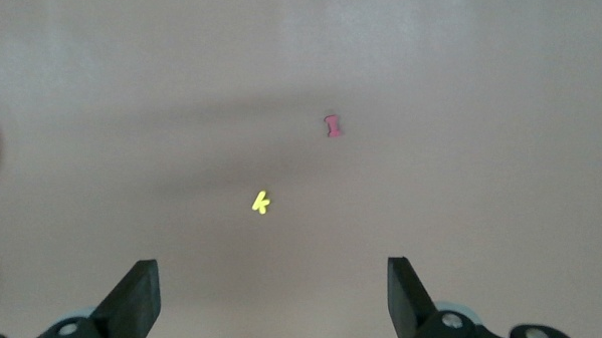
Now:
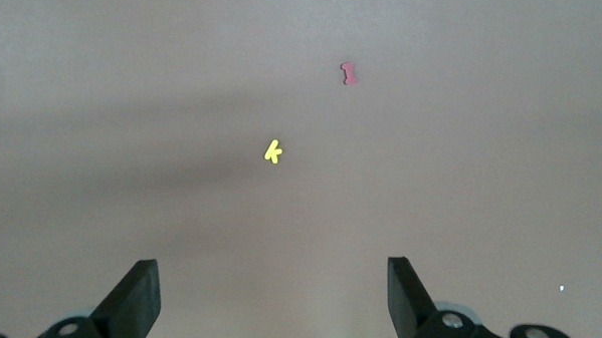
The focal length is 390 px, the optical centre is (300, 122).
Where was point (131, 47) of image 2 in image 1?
[127, 104]
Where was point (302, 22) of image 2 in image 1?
[285, 77]
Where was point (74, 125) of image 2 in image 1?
[79, 175]
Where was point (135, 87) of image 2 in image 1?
[131, 140]
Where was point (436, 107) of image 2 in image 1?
[426, 159]
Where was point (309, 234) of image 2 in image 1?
[298, 282]
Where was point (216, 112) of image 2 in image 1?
[206, 164]
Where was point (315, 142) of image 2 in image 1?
[302, 193]
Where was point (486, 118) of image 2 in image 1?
[481, 170]
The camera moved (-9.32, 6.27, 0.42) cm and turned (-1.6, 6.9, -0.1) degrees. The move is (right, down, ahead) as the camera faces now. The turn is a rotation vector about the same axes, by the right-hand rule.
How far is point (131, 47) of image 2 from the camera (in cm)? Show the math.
Same point in image 1: (127, 104)
Lens distortion: small
Without the rotation = (127, 104) rotated by (1.6, -6.9, 0.1) degrees = (67, 91)
Shift in x = 67 − 131 = -64 px
Pixels from centre = 67 − 300 = -233 px
Depth = (focal length × move right − pixels from centre × move ahead) / shift = (390 × (-9.32) − (-233) × 0.42) / (-64) = (-3634.8 − (-97.86)) / (-64) = -3536.94 / (-64) = 55.3 cm
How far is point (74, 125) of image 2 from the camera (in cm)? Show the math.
Same point in image 1: (79, 175)
Lens distortion: small
Without the rotation = (79, 175) rotated by (1.6, -6.9, 0.1) degrees = (13, 167)
Shift in x = 13 − 74 = -61 px
Pixels from centre = 13 − 300 = -287 px
Depth = (focal length × move right − pixels from centre × move ahead) / shift = (390 × (-9.32) − (-287) × 0.42) / (-61) = (-3634.8 − (-120.54)) / (-61) = -3514.26 / (-61) = 57.6 cm
